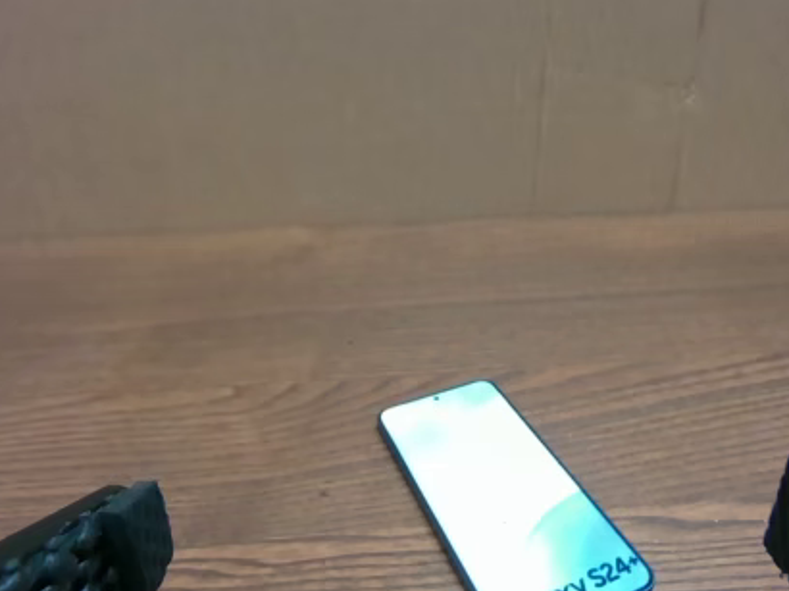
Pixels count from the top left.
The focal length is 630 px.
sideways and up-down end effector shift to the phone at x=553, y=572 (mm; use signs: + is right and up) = (45, -151)
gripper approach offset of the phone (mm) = 118
